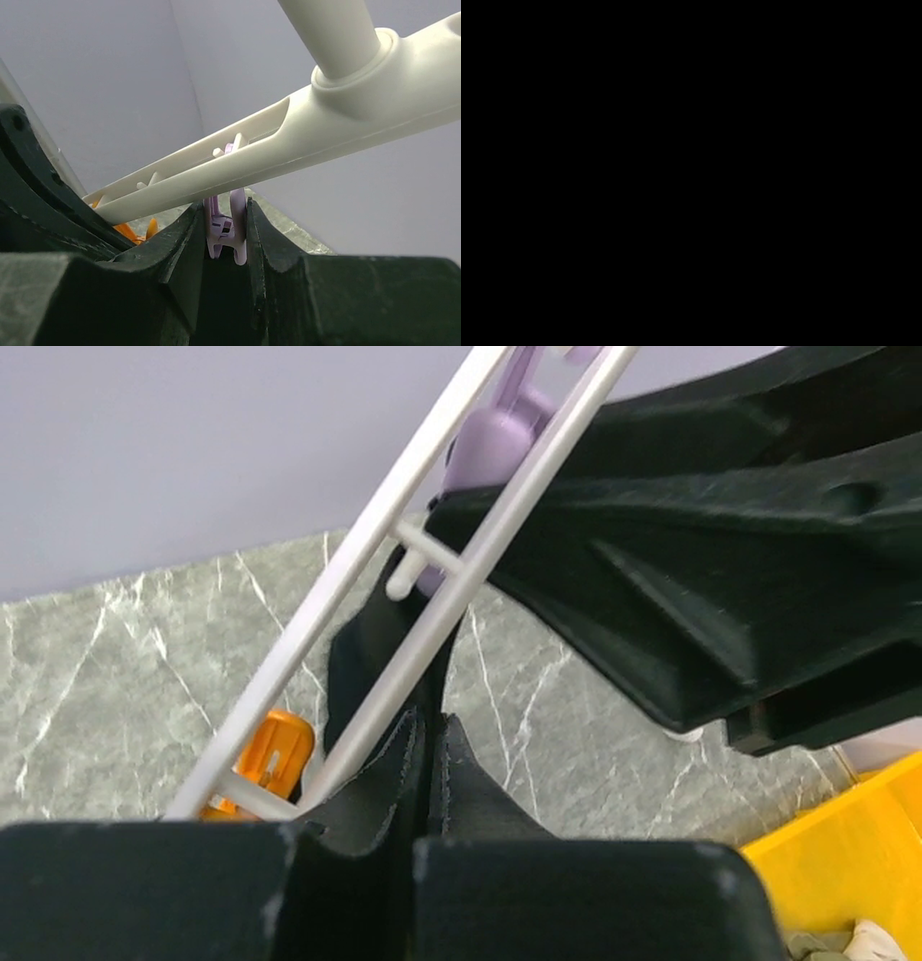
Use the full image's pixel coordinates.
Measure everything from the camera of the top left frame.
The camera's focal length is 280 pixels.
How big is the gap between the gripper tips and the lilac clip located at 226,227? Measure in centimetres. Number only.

1.3

